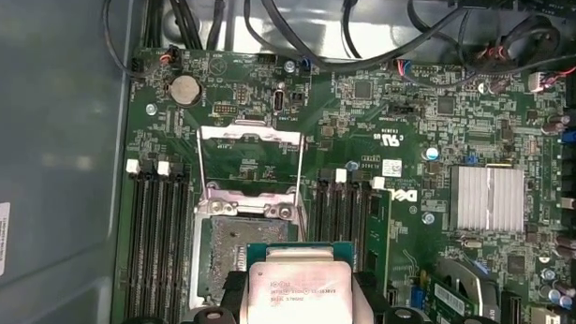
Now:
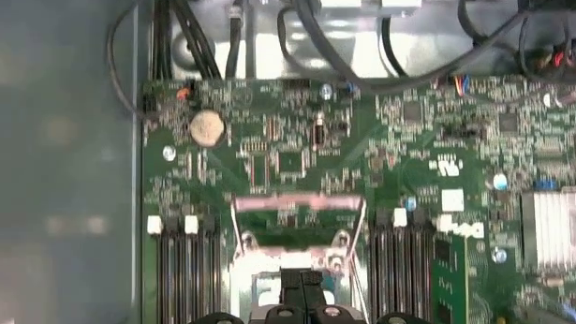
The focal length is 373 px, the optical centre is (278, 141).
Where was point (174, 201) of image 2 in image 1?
[152, 151]
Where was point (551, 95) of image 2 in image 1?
[485, 84]
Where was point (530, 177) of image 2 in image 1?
[461, 153]
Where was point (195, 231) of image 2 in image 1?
[166, 174]
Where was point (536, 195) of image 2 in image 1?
[461, 167]
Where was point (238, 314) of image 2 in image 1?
[198, 251]
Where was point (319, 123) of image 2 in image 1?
[278, 90]
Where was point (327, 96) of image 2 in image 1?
[290, 71]
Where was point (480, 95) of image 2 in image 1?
[423, 79]
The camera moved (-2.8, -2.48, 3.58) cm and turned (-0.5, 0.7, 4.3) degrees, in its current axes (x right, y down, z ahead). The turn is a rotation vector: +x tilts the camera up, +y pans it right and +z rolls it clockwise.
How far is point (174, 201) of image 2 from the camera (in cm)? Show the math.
In image 1: (152, 151)
Lens distortion: small
Without the rotation = (152, 151) rotated by (0.5, -0.7, -4.3) degrees = (148, 157)
Shift in y = 157 - 201 = -44 px
Pixels from centre = 157 - 141 = 16 px
Depth = (focal length * move down - pixels from centre * move ahead) / shift = (373 * (-2.48) - 16 * 3.58) / (-44) = (-925.04 - 57.28) / (-44) = -982.32 / (-44) = 22.3 cm
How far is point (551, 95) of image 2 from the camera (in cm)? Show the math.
In image 1: (485, 84)
Lens distortion: small
Without the rotation = (485, 84) rotated by (0.5, -0.7, -4.3) degrees = (474, 66)
Shift in x = 474 - 551 = -77 px
Pixels from centre = 474 - 278 = 196 px
Depth = (focal length * move right - pixels from centre * move ahead) / shift = (373 * (-2.8) - 196 * 3.58) / (-77) = (-1044.4 - 701.68) / (-77) = -1746.08 / (-77) = 22.7 cm
